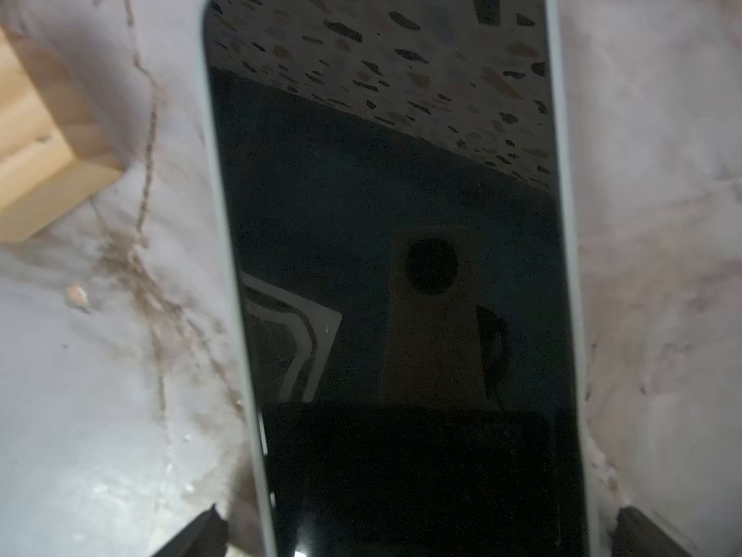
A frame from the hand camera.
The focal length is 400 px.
<question>If the small wooden block seen at column 2, row 138 tows the black phone behind it, which way is the pair heading in the image, left or right?</question>
<answer>Left</answer>
<question>If the black phone is towed to the right on screen, is it being pulled toward the small wooden block seen at column 2, row 138?</question>
<answer>No</answer>
